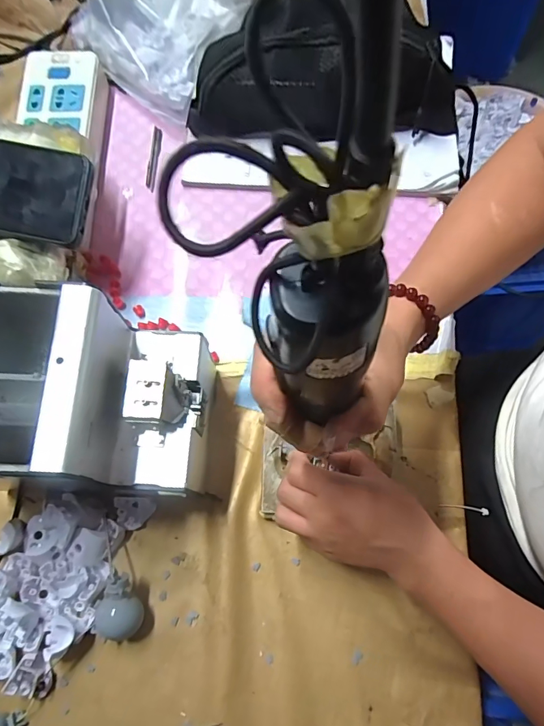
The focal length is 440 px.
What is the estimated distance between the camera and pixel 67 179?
41.4cm

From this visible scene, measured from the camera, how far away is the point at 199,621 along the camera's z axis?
1.110 feet

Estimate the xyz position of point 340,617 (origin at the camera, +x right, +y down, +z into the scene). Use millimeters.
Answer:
(58, 217, 331)

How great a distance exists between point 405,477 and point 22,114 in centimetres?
56.3

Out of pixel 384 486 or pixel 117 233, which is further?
pixel 117 233

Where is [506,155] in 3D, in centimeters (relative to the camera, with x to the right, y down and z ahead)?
(16.2, -13.4, 31.9)

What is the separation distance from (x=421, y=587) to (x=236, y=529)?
0.541 feet

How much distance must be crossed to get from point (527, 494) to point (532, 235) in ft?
0.603

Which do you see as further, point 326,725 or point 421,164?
point 421,164

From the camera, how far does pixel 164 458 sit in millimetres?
321

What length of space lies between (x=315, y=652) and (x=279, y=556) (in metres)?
0.082

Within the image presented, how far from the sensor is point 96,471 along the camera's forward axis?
28.0 centimetres

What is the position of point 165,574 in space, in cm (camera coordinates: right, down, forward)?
(-9.1, 19.0, 35.8)

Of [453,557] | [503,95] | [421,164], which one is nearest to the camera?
[453,557]

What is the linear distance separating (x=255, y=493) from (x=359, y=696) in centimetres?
18.7

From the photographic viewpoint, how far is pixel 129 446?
1.064 feet

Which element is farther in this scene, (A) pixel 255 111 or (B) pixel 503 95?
(B) pixel 503 95

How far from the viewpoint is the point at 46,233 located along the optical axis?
1.345 feet

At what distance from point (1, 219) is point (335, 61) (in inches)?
13.46

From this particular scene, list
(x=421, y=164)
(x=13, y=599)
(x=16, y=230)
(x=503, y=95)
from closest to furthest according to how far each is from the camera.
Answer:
(x=13, y=599), (x=16, y=230), (x=421, y=164), (x=503, y=95)

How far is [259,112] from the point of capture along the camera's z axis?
0.521 metres

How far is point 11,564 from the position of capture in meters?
0.364

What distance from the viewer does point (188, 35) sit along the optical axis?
0.587 meters
